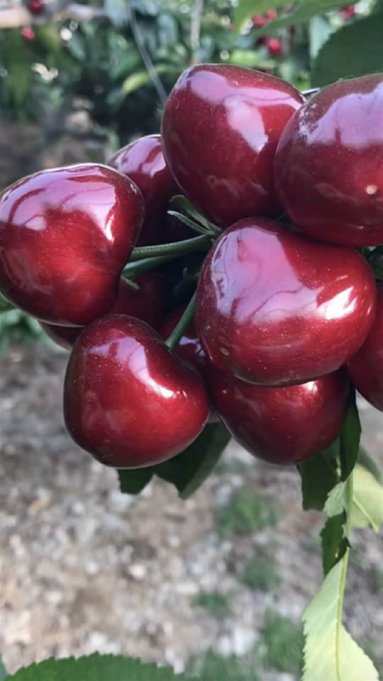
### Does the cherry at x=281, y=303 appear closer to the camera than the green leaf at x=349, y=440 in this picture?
yes

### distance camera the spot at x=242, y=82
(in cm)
17.0 cm

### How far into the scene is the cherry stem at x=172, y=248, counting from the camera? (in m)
0.182 m

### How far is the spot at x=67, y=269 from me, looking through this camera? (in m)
0.176 m

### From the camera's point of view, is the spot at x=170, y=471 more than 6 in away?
yes

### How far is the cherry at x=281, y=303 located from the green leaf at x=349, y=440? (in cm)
3.7 cm

